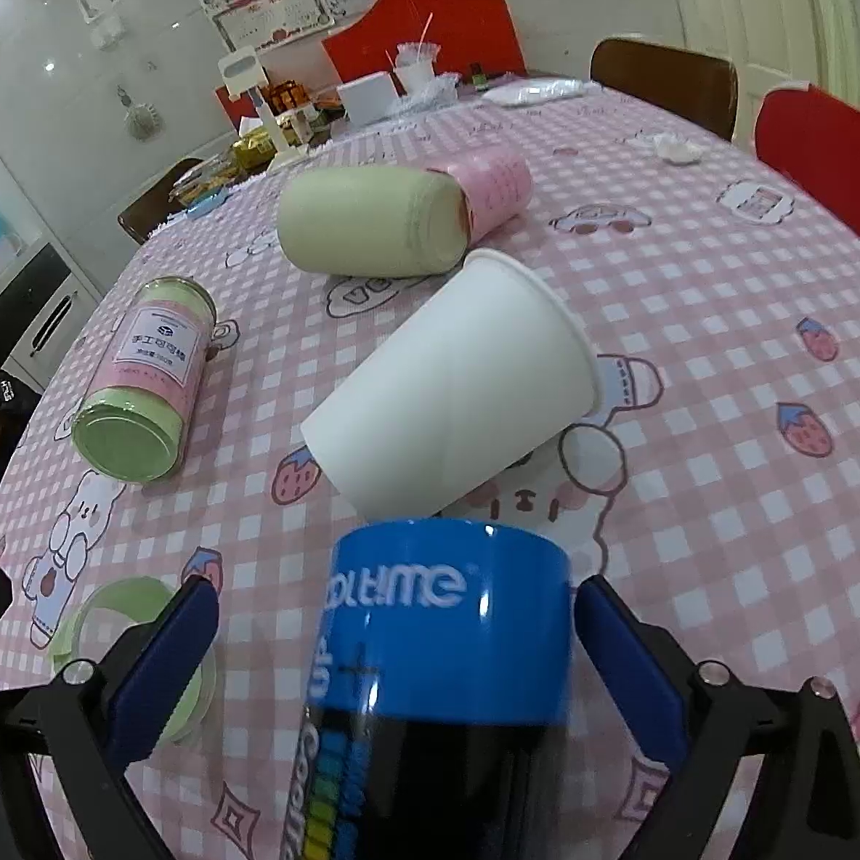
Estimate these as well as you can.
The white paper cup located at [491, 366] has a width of 5.9 centimetres.
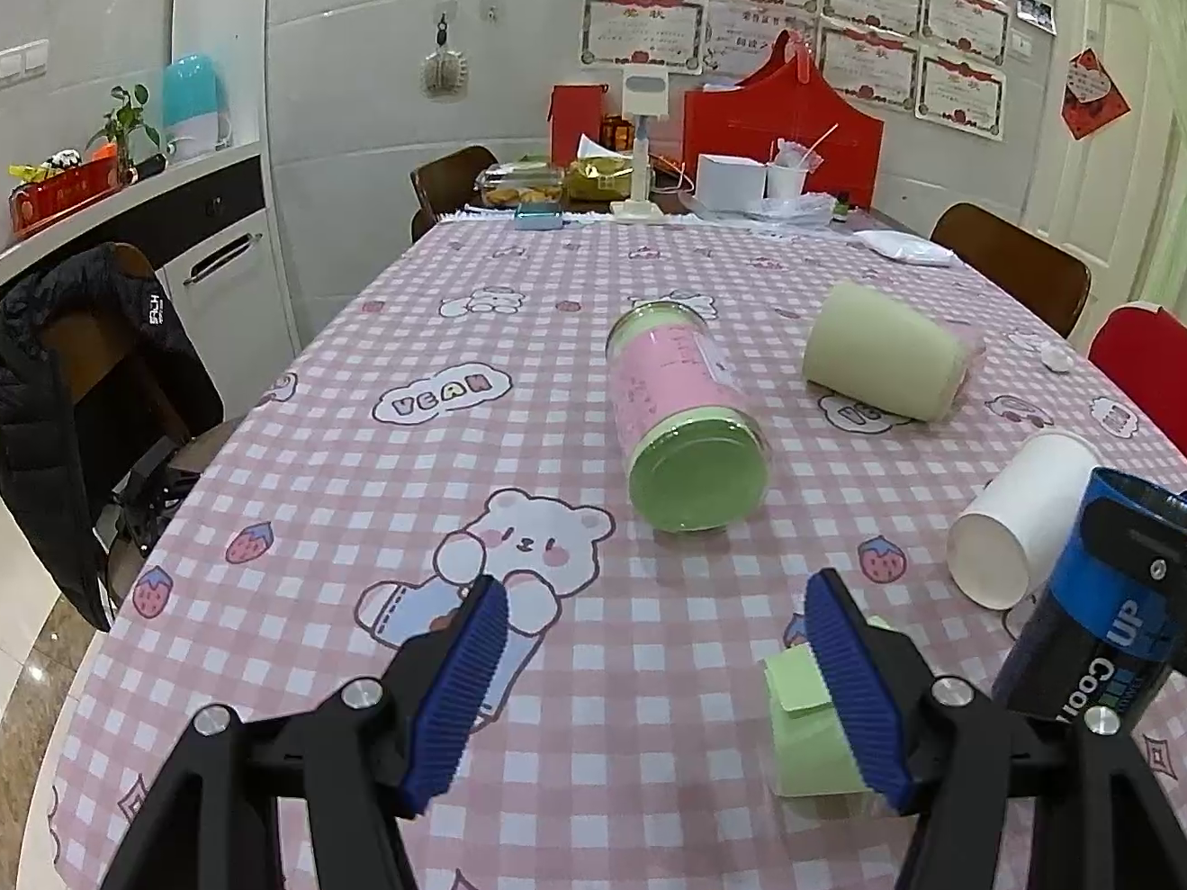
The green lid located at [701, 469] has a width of 6.3 centimetres.
